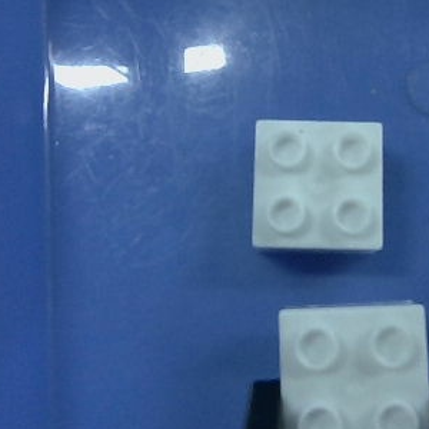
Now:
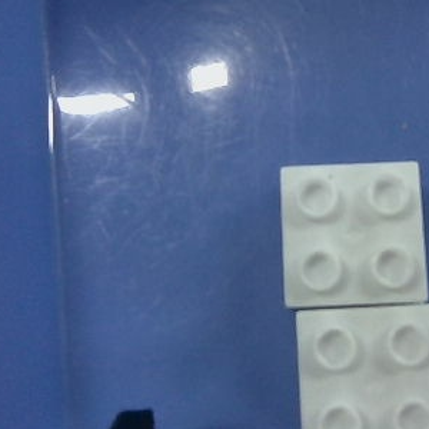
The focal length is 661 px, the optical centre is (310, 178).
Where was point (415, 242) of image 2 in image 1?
[374, 195]
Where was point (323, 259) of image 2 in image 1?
[290, 205]
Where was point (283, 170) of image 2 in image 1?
[258, 123]
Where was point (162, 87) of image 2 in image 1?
[151, 44]
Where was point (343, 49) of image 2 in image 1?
[322, 18]
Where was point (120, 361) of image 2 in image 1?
[100, 292]
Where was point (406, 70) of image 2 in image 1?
[379, 41]
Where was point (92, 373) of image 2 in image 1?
[74, 303]
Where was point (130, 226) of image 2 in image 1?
[116, 171]
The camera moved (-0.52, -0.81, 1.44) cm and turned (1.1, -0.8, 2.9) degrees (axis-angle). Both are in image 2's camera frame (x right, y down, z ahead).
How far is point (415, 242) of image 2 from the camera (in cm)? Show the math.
Match in image 1: (374, 195)
Lens distortion: small
Without the rotation = (374, 195) rotated by (-1.1, 0.8, -2.9) degrees = (384, 204)
Disparity in y = 204 - 242 = -38 px
Pixels from centre = 204 - 178 = 26 px
Depth = (focal length * move down - pixels from centre * move ahead) / disparity = (661 * (-0.81) - 26 * 1.44) / (-38) = (-535.41 - 37.44) / (-38) = -572.85 / (-38) = 15.1 cm
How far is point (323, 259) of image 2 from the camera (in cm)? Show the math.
Match in image 1: (290, 205)
Lens distortion: small
Without the rotation = (290, 205) rotated by (-1.1, 0.8, -2.9) degrees = (301, 218)
Disparity in y = 218 - 259 = -41 px
Pixels from centre = 218 - 178 = 40 px
Depth = (focal length * move down - pixels from centre * move ahead) / disparity = (661 * (-0.81) - 40 * 1.44) / (-41) = (-535.41 - 57.6) / (-41) = -593.01 / (-41) = 14.5 cm
